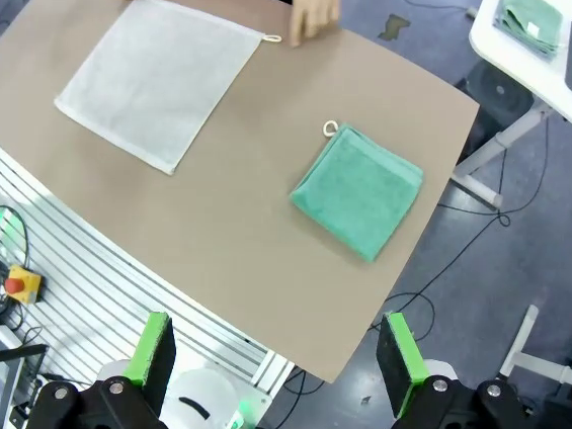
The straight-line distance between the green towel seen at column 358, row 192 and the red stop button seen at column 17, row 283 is 76 cm.
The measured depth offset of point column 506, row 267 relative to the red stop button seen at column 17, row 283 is 78 cm.
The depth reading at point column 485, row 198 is 147 cm.
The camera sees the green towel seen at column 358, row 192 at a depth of 59 cm.
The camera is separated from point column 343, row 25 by 167 cm.
